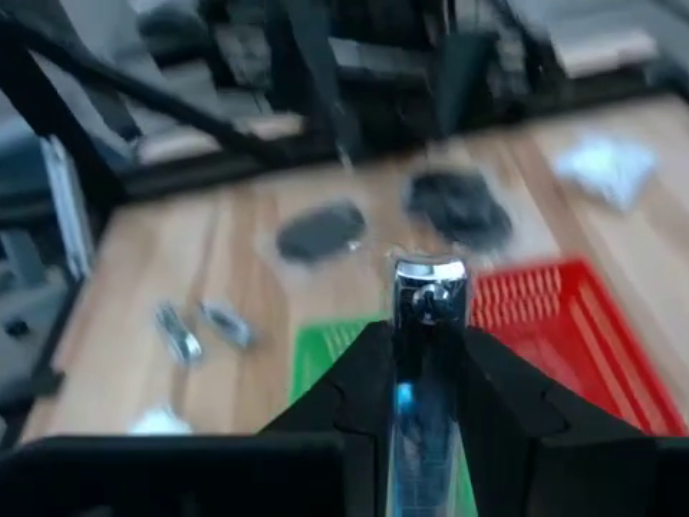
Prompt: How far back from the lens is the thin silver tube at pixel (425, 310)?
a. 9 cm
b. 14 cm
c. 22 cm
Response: a

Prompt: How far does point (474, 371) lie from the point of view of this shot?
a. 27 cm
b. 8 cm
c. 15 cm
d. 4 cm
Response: b

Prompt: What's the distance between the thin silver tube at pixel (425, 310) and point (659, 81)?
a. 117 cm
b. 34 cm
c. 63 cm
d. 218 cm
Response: c

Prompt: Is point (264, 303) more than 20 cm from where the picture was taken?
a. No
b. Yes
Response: b

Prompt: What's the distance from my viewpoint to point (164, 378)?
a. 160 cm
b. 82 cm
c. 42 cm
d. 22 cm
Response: c

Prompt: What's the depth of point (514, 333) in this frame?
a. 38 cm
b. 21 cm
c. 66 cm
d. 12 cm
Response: a

